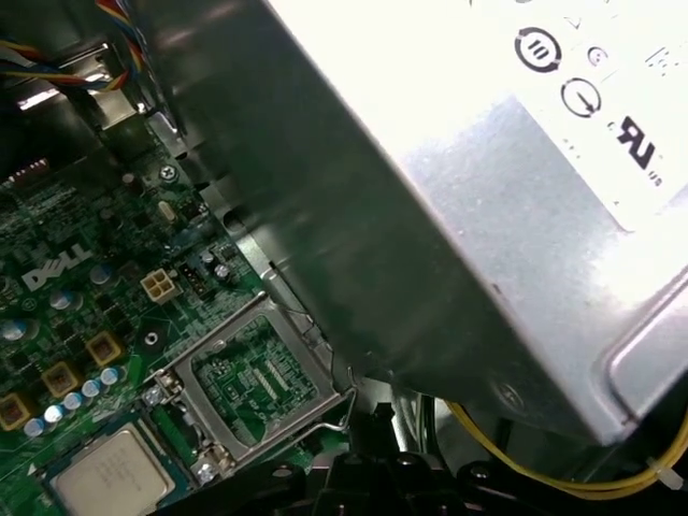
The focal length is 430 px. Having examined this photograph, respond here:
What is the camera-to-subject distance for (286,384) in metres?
0.177

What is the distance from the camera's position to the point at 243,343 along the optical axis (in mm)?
177

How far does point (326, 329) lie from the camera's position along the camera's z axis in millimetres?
176

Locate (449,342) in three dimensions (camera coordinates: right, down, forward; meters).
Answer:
(0.017, 0.012, 0.066)

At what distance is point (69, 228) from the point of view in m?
0.175

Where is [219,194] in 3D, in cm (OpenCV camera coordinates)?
(-5.6, -3.2, 19.6)

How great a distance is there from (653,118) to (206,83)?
0.284 ft

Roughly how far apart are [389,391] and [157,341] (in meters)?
0.102

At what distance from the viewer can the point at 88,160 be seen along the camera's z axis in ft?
0.510

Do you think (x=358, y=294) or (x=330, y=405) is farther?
(x=330, y=405)

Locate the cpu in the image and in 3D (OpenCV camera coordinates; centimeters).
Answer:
(113, 473), at (-8.4, 7.7, 15.5)

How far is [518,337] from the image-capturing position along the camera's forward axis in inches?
1.86

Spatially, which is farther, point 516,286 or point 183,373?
point 183,373

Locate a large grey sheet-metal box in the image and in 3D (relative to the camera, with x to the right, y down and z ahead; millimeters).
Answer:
(516, 215), at (20, -6, 49)

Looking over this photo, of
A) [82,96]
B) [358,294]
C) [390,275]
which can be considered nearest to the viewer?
[390,275]

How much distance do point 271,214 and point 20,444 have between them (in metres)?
0.131

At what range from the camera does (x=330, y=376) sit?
0.598ft

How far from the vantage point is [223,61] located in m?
0.077

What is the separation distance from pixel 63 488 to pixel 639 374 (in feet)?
0.603
